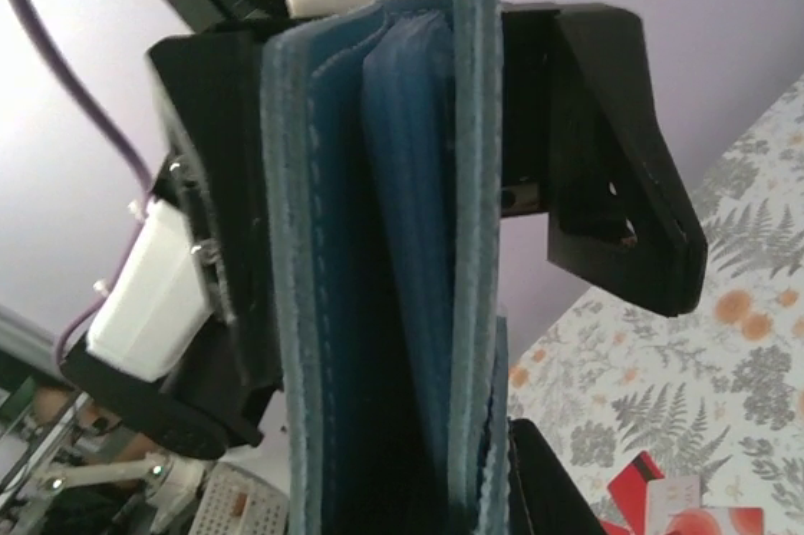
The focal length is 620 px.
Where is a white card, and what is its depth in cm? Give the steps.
Pixel: (675, 494)
Edge pixels: (646, 508), (701, 505)
Size in the image = √((701 - 646)² + (508 - 505)²) = 55 px
True size ≈ 4.9 cm
Depth = focal length × true size / size in the image = 620 × 4.9 / 55 = 55.2 cm
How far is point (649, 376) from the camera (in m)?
0.65
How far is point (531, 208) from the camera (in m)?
0.18
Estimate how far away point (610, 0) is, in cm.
74.0
